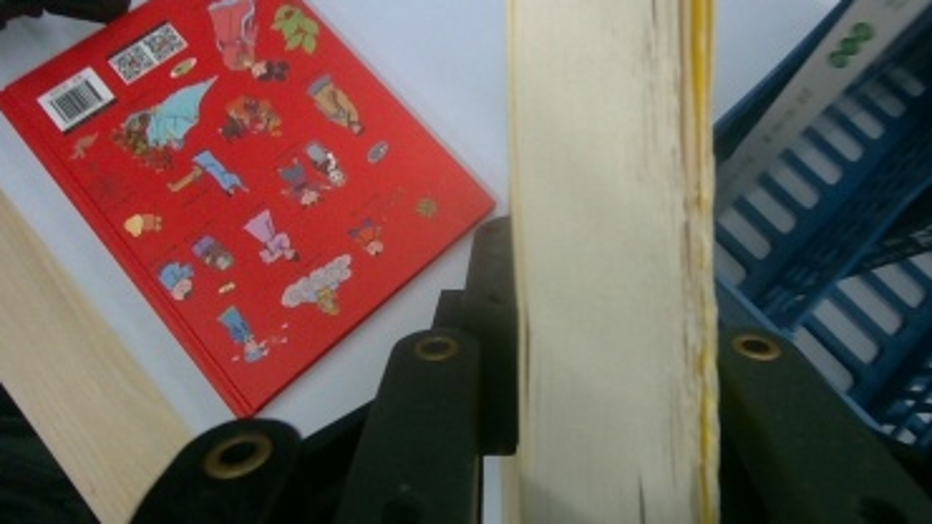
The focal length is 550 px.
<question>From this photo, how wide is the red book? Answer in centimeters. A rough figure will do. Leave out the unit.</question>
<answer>17</answer>
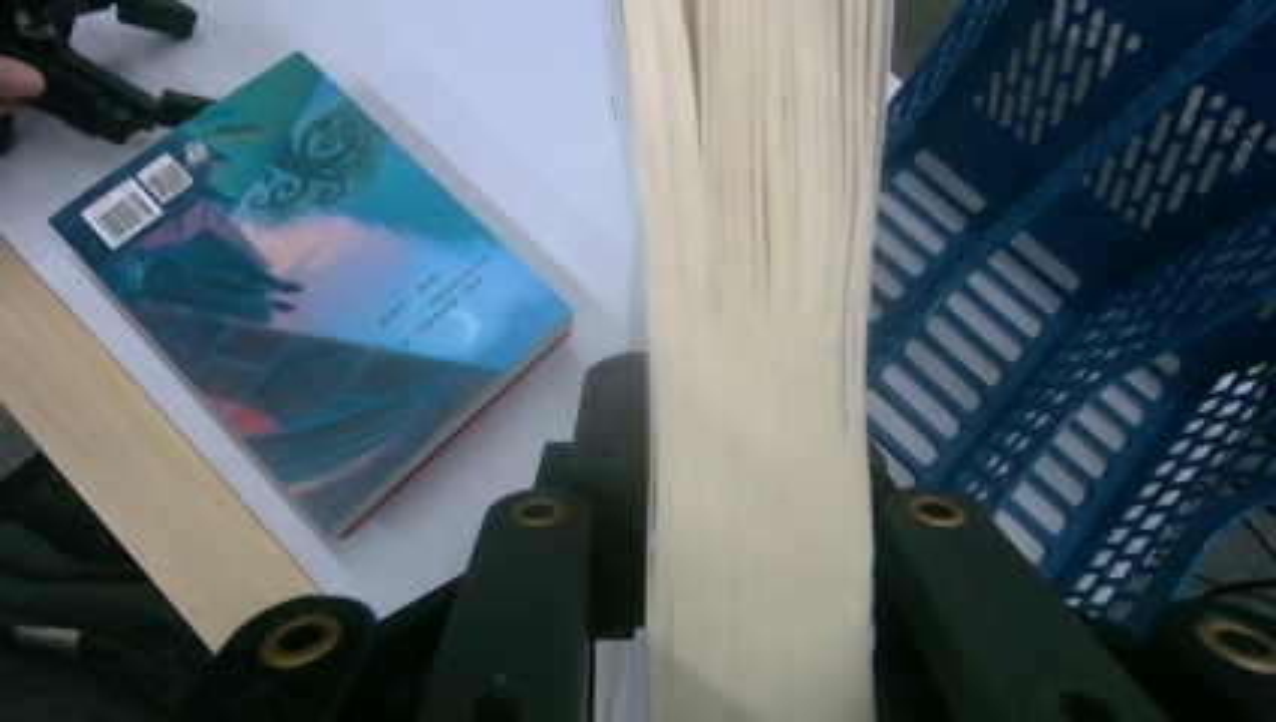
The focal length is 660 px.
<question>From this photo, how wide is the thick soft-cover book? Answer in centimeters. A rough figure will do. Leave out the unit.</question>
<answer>17</answer>
